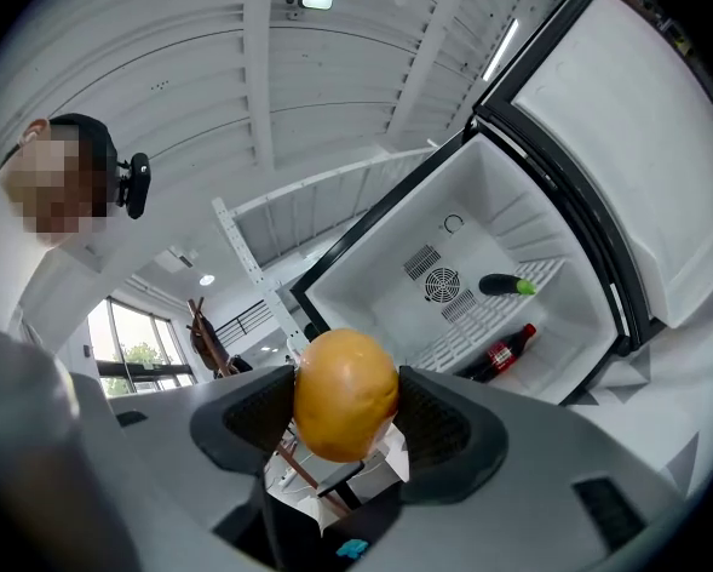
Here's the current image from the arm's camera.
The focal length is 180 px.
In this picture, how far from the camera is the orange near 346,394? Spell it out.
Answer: Eight centimetres
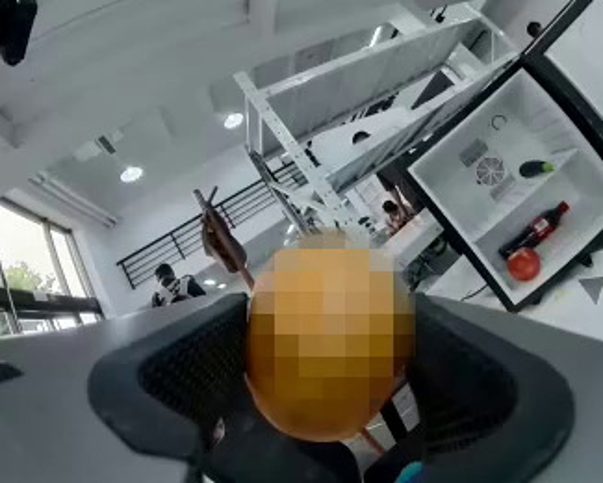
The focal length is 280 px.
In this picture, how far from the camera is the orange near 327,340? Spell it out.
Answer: Eleven centimetres
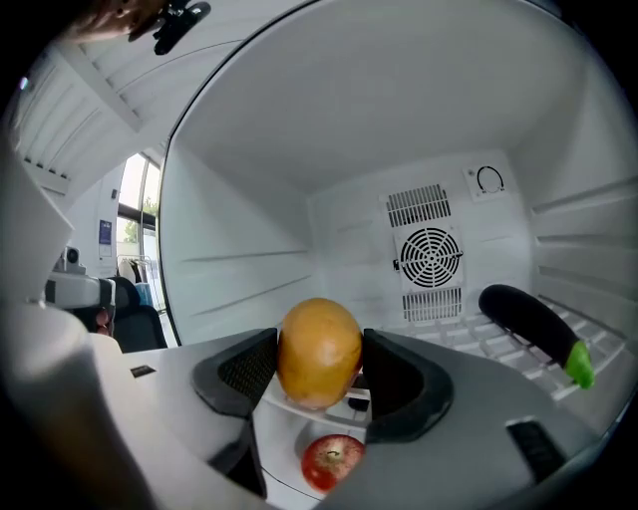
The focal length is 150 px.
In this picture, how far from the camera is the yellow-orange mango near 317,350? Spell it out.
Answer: Seven centimetres
